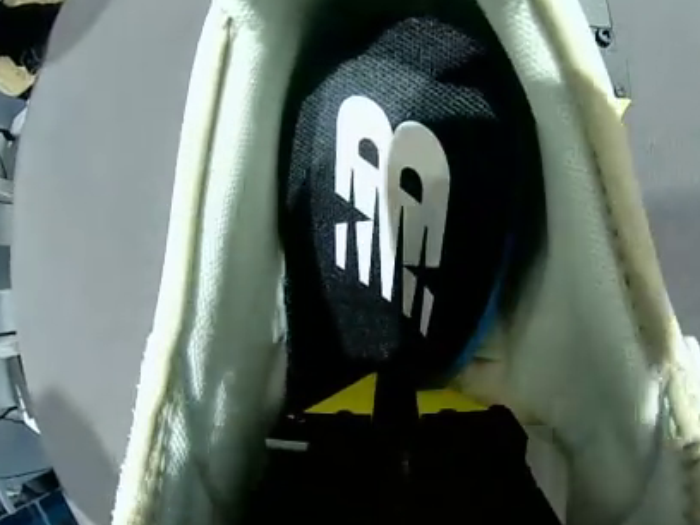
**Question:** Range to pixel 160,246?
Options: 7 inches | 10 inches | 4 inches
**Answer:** 7 inches

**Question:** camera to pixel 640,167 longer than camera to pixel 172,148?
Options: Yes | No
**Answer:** No

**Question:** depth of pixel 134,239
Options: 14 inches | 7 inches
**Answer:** 7 inches

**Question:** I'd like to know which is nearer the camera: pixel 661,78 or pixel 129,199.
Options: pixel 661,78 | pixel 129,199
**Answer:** pixel 661,78

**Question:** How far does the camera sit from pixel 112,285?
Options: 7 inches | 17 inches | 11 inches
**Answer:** 7 inches

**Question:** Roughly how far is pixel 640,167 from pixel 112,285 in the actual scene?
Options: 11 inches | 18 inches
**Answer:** 11 inches

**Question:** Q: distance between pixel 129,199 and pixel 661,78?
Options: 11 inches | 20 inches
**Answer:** 11 inches

